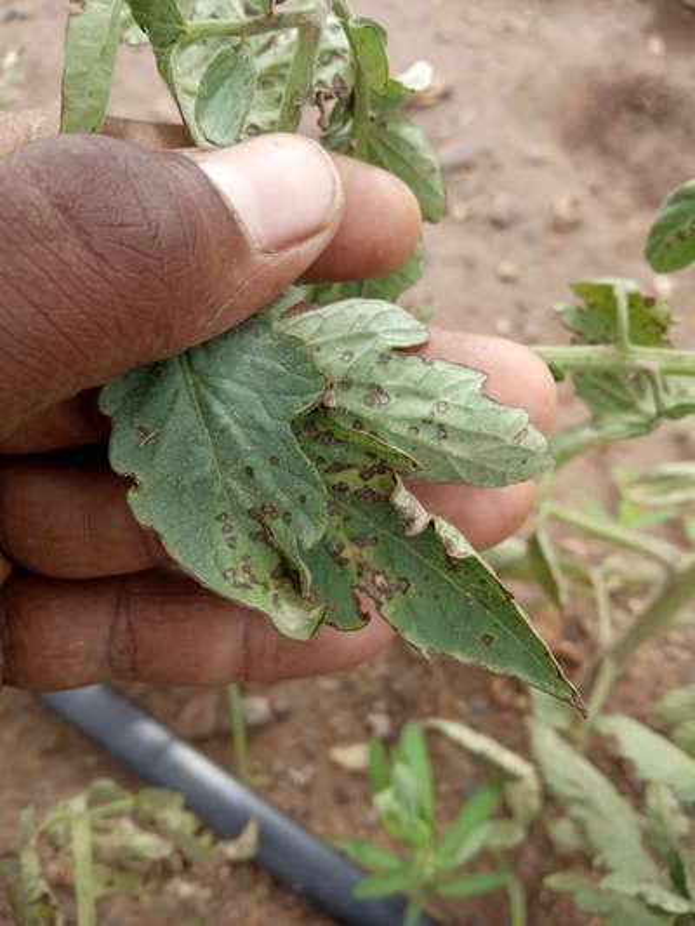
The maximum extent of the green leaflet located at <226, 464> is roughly 4 cm.
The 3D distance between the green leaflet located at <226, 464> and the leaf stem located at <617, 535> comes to 14 cm.
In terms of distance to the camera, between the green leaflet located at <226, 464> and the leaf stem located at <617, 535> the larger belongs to the leaf stem.
